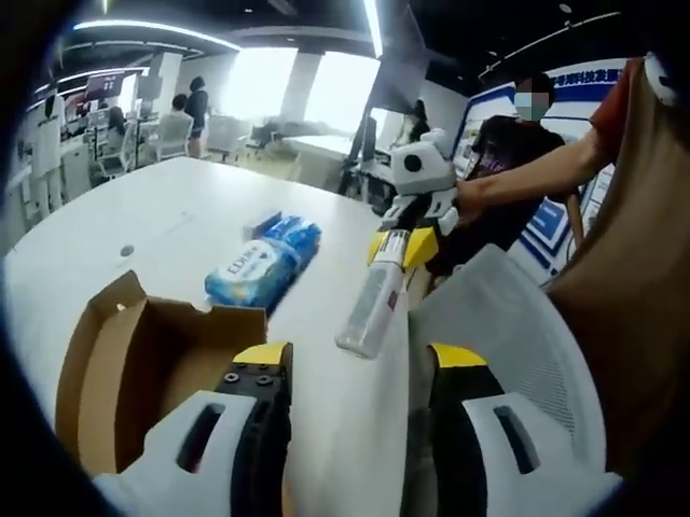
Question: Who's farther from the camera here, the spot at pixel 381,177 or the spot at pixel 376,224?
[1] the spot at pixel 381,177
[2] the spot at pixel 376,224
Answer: 1

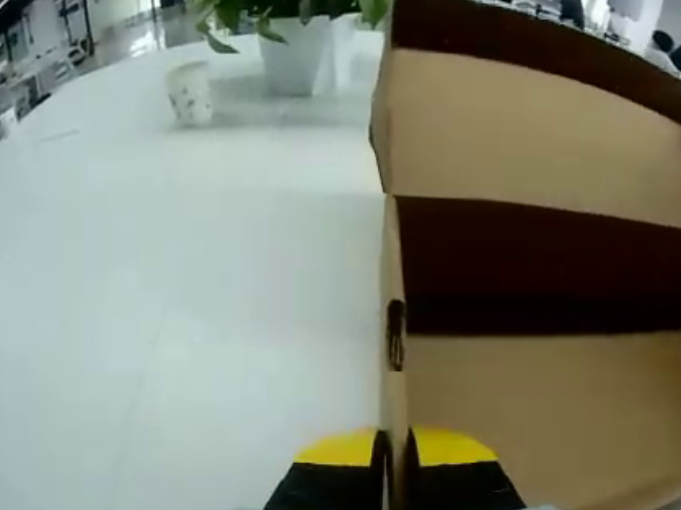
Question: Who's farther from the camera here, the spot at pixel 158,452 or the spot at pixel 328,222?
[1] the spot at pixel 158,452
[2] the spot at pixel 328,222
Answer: 2

